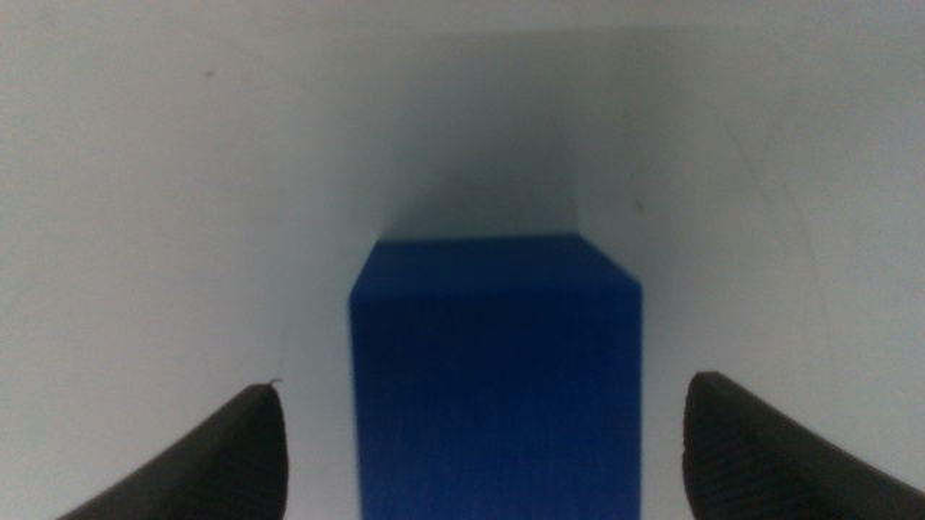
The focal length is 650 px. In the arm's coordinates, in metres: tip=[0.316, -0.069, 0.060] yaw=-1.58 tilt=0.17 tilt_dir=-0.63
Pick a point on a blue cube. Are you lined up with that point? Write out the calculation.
Blue cube: at (496, 377)
Where the gripper would land: (483, 430)
Error right in the picture ≈ 0.002 m
Error up in the picture ≈ 0.011 m
Picture right, in the arm's axes = (cos(yaw), sin(yaw)) = (cos(-1.58), sin(-1.58)) = (-0.009, -1.000)
Picture up, in the arm's axes = (-sin(yaw), cos(yaw)) = (1.000, -0.009)
Move = error right × picture right + error up × picture up = 0.002 × (-0.009, -1.000) + 0.011 × (1.000, -0.009) = (0.011, -0.002) m
Goal = tip + move = (0.316, -0.069) + (0.011, -0.002) = (0.327, -0.071) m
Distance to move = √(0.011² + (-0.002)²) = 0.011 m
Lined up (within 0.02 m)? 0.011 < 0.02, so yes
